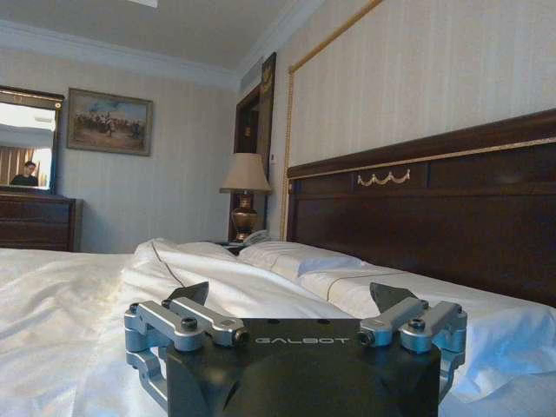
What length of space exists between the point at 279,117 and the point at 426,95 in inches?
60.71

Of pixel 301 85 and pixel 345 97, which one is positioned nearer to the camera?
pixel 345 97

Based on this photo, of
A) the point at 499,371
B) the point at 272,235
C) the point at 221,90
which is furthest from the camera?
the point at 221,90

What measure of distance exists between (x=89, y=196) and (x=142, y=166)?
603mm

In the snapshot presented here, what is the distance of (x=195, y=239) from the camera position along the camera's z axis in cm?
384.5

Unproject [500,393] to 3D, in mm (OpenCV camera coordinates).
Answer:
(395, 315, 587)

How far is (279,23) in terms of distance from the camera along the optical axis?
2.831 meters

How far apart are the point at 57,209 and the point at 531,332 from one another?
3.271 meters

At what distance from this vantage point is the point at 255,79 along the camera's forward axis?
3390 mm

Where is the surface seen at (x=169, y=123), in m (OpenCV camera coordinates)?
(-1.130, -0.964, 3.707)

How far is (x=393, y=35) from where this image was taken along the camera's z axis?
5.122 feet

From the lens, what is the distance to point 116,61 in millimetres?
3483

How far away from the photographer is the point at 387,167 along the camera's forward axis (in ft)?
4.849

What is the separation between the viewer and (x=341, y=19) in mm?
1980

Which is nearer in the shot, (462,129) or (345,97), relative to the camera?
(462,129)

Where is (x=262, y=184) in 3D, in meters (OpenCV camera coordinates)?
(-0.083, -0.212, 2.643)

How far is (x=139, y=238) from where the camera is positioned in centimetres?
362.4

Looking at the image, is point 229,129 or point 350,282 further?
point 229,129

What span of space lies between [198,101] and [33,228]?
206.3cm

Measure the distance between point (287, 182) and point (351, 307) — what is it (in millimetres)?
1609

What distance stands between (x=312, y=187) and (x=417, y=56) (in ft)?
3.048

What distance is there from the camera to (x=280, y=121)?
107.78 inches

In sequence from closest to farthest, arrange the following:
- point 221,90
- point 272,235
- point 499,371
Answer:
point 499,371, point 272,235, point 221,90
